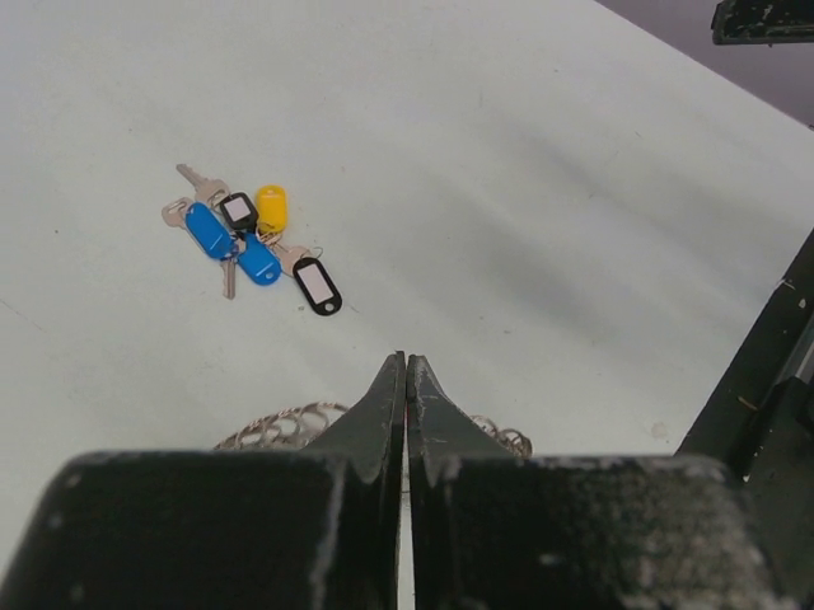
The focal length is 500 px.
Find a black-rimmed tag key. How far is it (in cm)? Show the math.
Pixel: (238, 210)
Edges: (225, 221), (253, 207)
Span in pixels = √((253 - 225)² + (221 - 207)²) = 31 px
Actual span ≈ 2.3 cm
Distance from the camera = focal length · actual span / span in pixels = 500 · 2.3 / 31 = 37.1 cm
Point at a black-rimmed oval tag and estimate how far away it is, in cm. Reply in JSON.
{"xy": [314, 282], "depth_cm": 35.0}
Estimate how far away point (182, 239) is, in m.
0.355
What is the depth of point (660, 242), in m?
0.413
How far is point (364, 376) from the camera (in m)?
0.324
